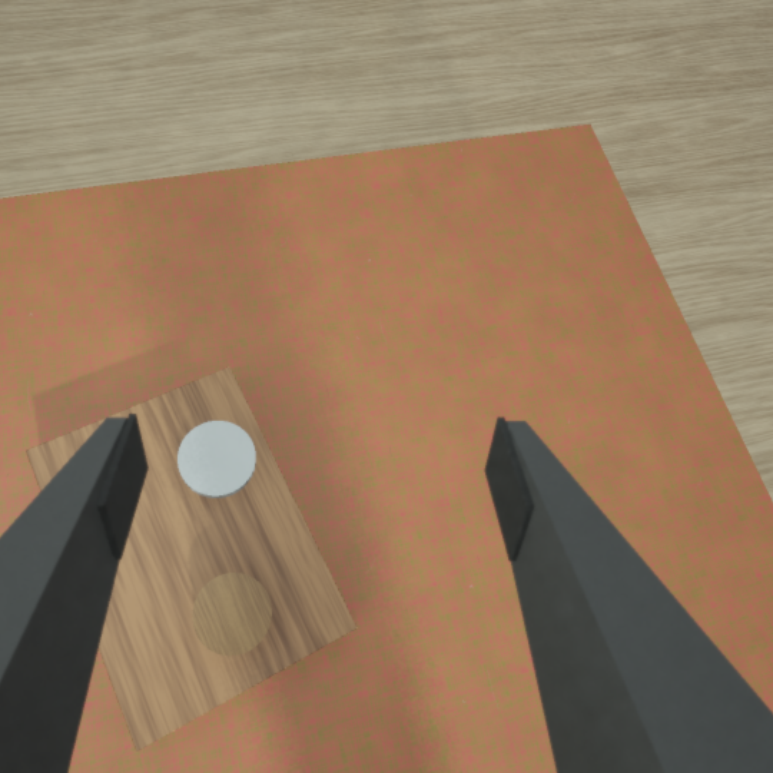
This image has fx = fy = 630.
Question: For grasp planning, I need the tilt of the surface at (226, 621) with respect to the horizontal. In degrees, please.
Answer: 0 deg

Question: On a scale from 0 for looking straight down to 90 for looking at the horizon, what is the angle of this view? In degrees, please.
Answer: 24 deg

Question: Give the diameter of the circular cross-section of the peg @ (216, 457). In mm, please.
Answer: 54 millimetres

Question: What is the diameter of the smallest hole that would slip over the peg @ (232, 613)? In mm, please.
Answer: 49 millimetres

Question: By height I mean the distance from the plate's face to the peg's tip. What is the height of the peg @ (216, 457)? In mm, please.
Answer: 9 millimetres

